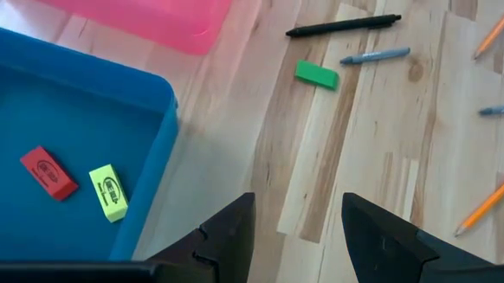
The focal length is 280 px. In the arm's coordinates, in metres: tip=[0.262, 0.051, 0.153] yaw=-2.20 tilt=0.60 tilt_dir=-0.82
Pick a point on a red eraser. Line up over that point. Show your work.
Red eraser: pixel (48, 171)
Going straight down, the gripper lands at: (267, 219)
Gap right in the picture ~ -0.196 m
Gap up in the picture ~ 0.040 m
Picture right, in the arm's axes = (cos(yaw), sin(yaw)) = (cos(-2.20), sin(-2.20)) = (-0.589, -0.808)
Picture up, in the arm's axes = (-sin(yaw), cos(yaw)) = (0.808, -0.589)
Move = gap right * picture right + gap up * picture up = -0.196 * (-0.589, -0.808) + 0.040 * (0.808, -0.589) = (0.148, 0.135) m
New position = tip + move = (0.262, 0.051) + (0.148, 0.135) = (0.410, 0.186) m
Length of the move = sqrt(0.148**2 + 0.135**2) = 0.200 m
Lined up before moving (within 0.02 m)? 0.200 >= 0.02, so no
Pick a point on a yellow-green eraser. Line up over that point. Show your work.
Yellow-green eraser: pixel (108, 190)
Going straight down, the gripper lands at: (267, 219)
Gap right in the picture ~ -0.144 m
Gap up in the picture ~ 0.024 m
Picture right, in the arm's axes = (cos(yaw), sin(yaw)) = (cos(-2.20), sin(-2.20)) = (-0.589, -0.808)
Picture up, in the arm's axes = (-sin(yaw), cos(yaw)) = (0.808, -0.589)
Move = gap right * picture right + gap up * picture up = -0.144 * (-0.589, -0.808) + 0.024 * (0.808, -0.589) = (0.104, 0.102) m
New position = tip + move = (0.262, 0.051) + (0.104, 0.102) = (0.366, 0.153) m
Length of the move = sqrt(0.104**2 + 0.102**2) = 0.146 m
Lined up before moving (within 0.02 m)? 0.146 >= 0.02, so no
